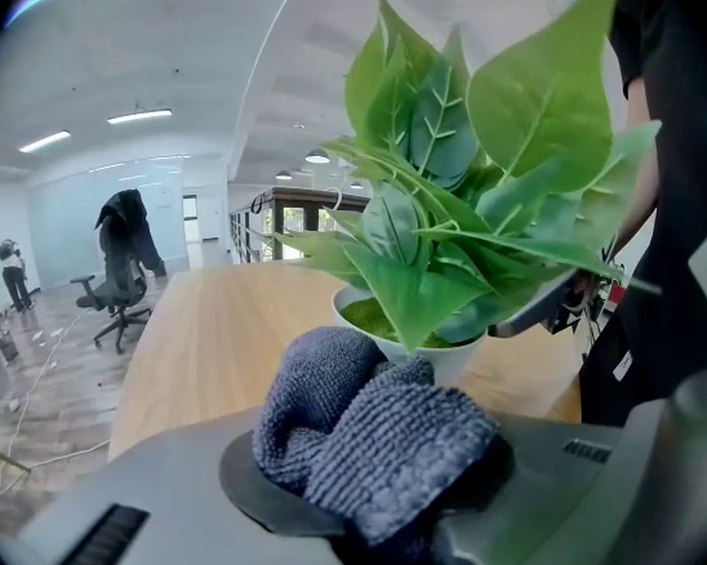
Question: Which of these is closer to the viewer: the spot at pixel x=209, y=416 or the spot at pixel x=296, y=201? Tell me briefly.
Answer: It's the spot at pixel x=209, y=416.

Question: Which of these is closer to the viewer: the spot at pixel x=256, y=399 or the spot at pixel x=276, y=205? Tell me briefly.
Answer: It's the spot at pixel x=256, y=399.

Question: how far apart the spot at pixel x=276, y=205 and the spot at pixel x=296, y=201
Tell me briefly.
Answer: I get 0.080 metres.

Question: Measure the spot at pixel x=256, y=399 to the spot at pixel x=209, y=416, straight line. Tell me briefly.
Answer: Somewhere around 0.047 metres.

